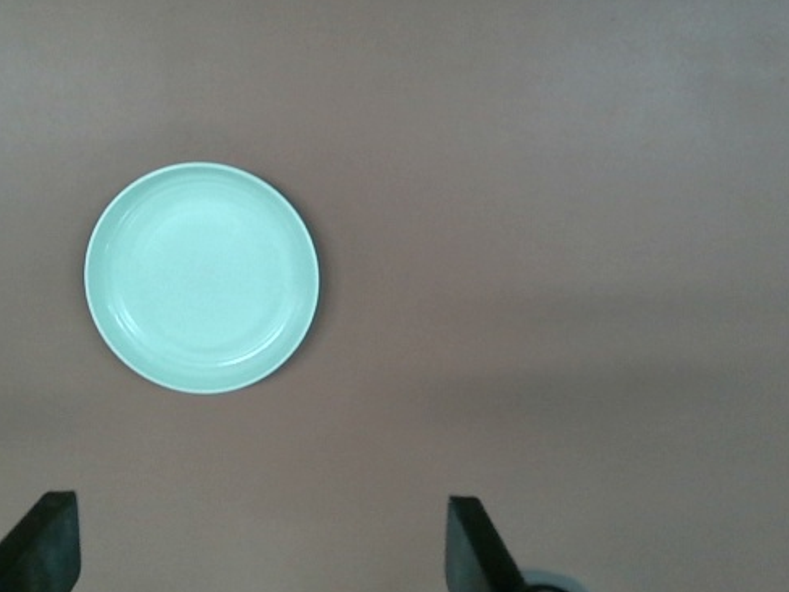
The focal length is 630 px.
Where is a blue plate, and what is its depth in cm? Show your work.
Position in the image: (202, 270)
Edges: (84, 278), (317, 278)
Apparent span = 317 - 84 = 233 px
Actual span ≈ 19.8 cm
Depth = focal length × actual span / apparent span = 630 × 19.8 / 233 = 53.5 cm
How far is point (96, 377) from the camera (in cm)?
57.3
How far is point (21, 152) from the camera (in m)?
0.535
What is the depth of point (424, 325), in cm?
56.4
